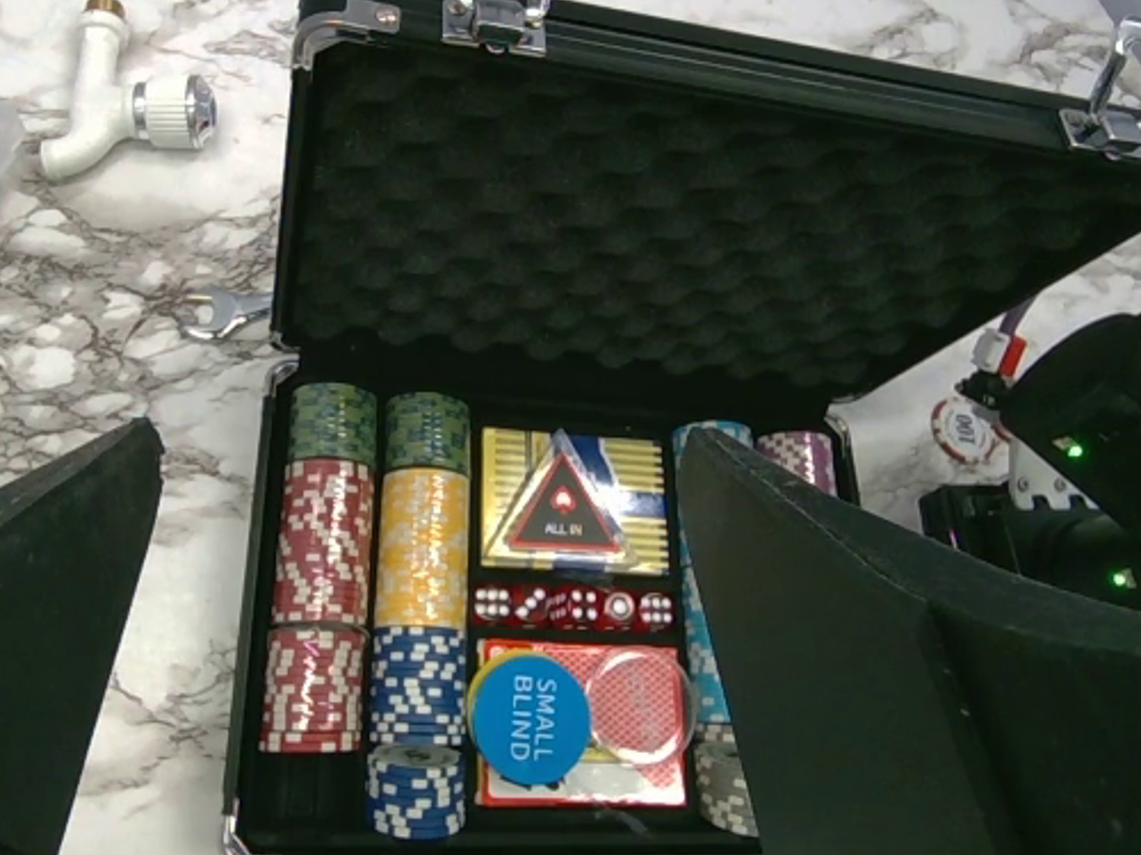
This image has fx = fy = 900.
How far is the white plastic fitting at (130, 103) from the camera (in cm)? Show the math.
Actual span ≈ 7.6 cm
Edge pixels: (73, 85), (216, 131)
Span in pixels = sqrt((216 - 73)^2 + (131 - 85)^2) = 150 px
Depth = focal length * actual span / span in pixels = 900 * 7.6 / 150 = 45.6 cm
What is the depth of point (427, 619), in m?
0.367
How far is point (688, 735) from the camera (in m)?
0.388
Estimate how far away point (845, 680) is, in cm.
8.5
